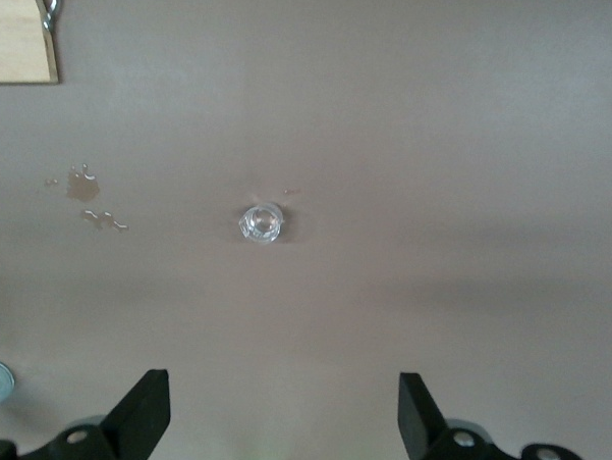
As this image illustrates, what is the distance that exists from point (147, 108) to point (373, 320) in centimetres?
43.4

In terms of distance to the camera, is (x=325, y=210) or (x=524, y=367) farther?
(x=524, y=367)

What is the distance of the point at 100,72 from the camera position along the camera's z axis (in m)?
0.523

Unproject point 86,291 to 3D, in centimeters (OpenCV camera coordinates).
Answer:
(-33.3, 9.3, 59.7)

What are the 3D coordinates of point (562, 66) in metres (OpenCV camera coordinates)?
(0.323, -0.205, 0.489)

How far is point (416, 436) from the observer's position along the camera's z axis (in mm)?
122

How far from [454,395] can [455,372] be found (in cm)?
4.0

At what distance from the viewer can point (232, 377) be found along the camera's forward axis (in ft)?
2.028

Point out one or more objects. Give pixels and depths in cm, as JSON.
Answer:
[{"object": "tumbler", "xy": [261, 223], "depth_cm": 55.7}]

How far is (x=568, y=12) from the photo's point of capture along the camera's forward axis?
47.5 centimetres

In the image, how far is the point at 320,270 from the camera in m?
0.569

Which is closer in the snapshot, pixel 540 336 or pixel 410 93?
pixel 410 93

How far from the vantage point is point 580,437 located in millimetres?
610

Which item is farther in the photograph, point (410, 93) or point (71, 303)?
point (71, 303)

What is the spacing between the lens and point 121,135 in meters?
0.540

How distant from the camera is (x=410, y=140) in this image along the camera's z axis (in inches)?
20.48

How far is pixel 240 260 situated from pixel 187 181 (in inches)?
5.25

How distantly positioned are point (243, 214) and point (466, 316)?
357 millimetres
